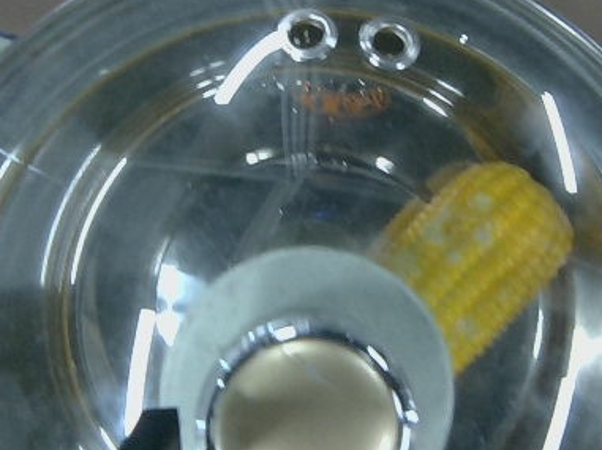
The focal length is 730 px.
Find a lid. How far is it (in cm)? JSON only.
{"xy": [326, 155], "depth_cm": 30.4}
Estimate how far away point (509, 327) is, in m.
0.29
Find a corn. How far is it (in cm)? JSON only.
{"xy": [479, 248], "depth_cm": 24.9}
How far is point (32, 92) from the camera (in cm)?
21.4
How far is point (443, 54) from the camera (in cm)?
23.7
